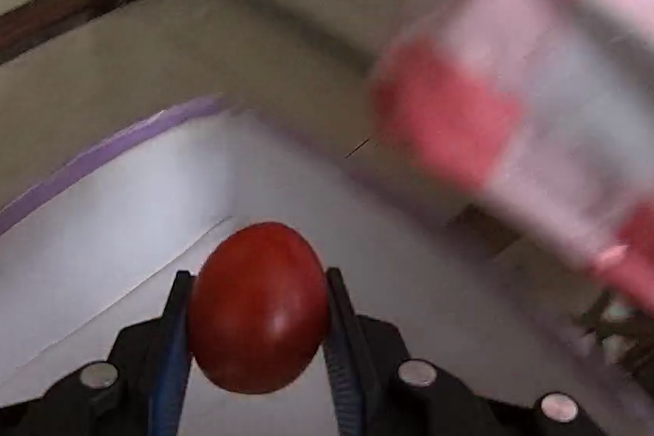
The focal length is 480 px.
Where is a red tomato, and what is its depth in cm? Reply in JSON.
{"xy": [256, 323], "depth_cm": 9.6}
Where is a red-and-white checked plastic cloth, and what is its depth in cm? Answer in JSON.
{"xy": [587, 64], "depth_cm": 13.8}
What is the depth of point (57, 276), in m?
0.237
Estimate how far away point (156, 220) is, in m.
0.275
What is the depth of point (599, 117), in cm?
13.9
